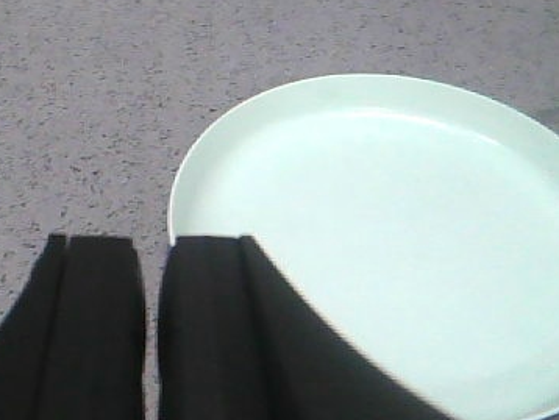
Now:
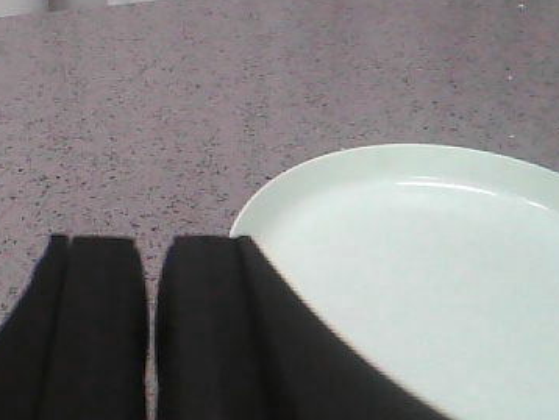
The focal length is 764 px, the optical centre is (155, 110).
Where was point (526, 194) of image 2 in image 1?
[471, 124]
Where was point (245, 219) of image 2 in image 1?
[189, 166]
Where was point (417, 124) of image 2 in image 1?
[364, 41]
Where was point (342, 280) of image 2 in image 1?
[287, 225]
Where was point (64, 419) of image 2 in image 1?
on the gripper
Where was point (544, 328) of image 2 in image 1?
[482, 271]
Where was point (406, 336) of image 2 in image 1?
[349, 285]
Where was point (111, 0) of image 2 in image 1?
out of view
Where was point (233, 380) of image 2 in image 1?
on the gripper
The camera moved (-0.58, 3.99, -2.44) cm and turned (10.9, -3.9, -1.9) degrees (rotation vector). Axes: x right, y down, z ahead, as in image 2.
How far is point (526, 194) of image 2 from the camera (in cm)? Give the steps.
Same point in image 1: (471, 124)
Lens distortion: small
Without the rotation = (471, 124) rotated by (-10.9, 3.9, 1.9) degrees = (539, 287)
Parallax in y = 287 - 194 = 93 px
Pixels from centre = 287 - 110 = 177 px
Depth = (focal length * move down - pixels from centre * move ahead) / parallax = (764 * 3.99 - 177 * (-2.44)) / 93 = (3048.36 - (-431.88)) / 93 = 3480.24 / 93 = 37.4 cm
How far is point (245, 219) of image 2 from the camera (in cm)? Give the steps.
Same point in image 1: (189, 166)
Lens distortion: small
Without the rotation = (189, 166) rotated by (-10.9, 3.9, 1.9) degrees = (239, 319)
Parallax in y = 319 - 219 = 100 px
Pixels from centre = 319 - 110 = 209 px
Depth = (focal length * move down - pixels from centre * move ahead) / parallax = (764 * 3.99 - 209 * (-2.44)) / 100 = (3048.36 - (-509.96)) / 100 = 3558.32 / 100 = 35.6 cm
